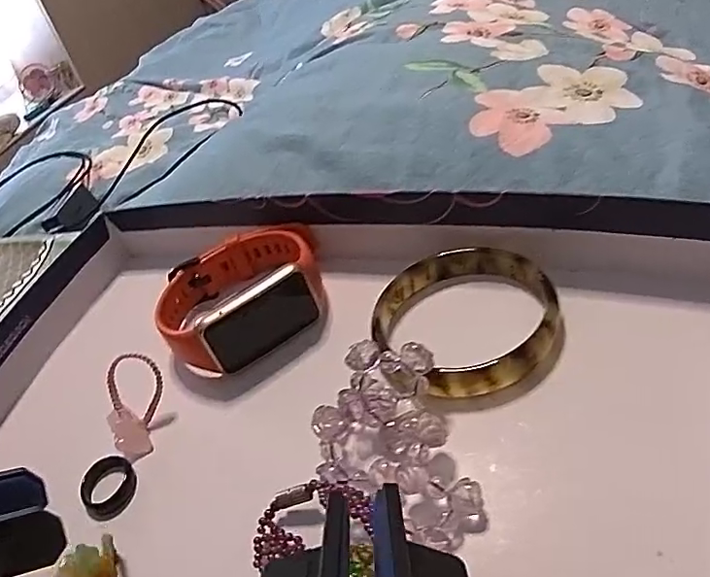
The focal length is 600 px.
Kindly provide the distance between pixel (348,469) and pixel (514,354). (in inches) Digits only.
2.3

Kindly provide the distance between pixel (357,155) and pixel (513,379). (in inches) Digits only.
12.3

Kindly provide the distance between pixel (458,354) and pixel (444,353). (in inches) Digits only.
0.2

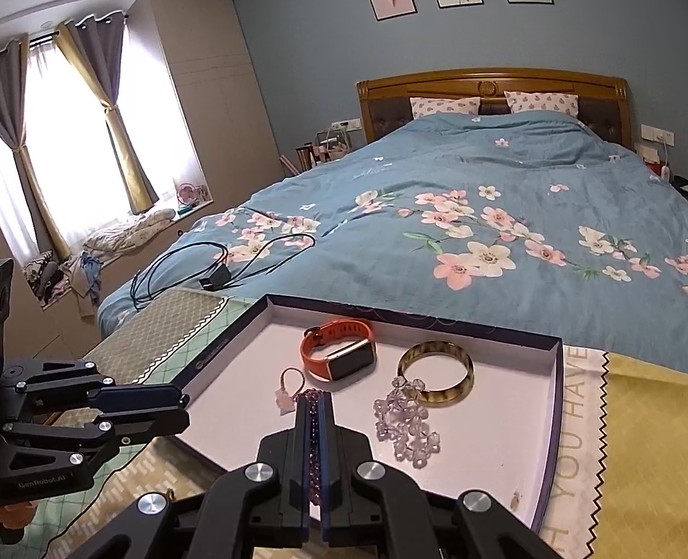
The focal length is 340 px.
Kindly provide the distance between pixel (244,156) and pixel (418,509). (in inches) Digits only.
113.9

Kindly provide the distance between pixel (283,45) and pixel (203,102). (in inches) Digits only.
32.1

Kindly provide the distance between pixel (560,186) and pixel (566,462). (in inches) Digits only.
38.8

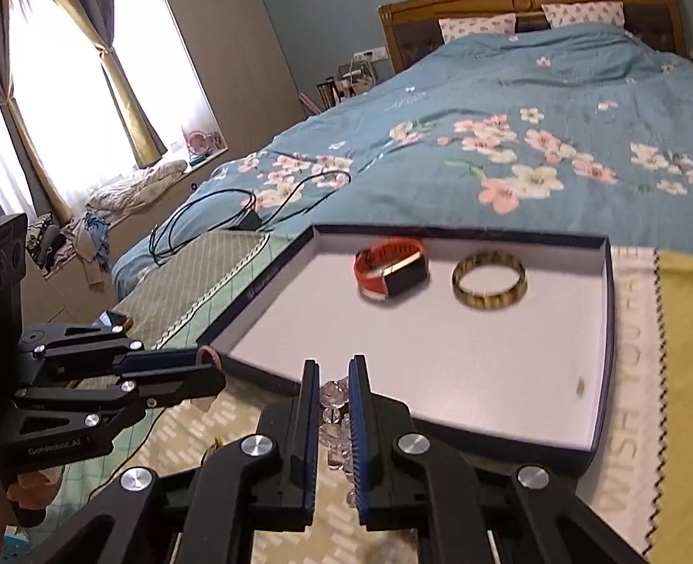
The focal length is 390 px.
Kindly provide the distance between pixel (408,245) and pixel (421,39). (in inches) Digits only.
85.9

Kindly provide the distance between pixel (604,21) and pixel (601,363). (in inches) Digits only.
76.8

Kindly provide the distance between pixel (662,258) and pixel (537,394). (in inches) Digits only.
6.7

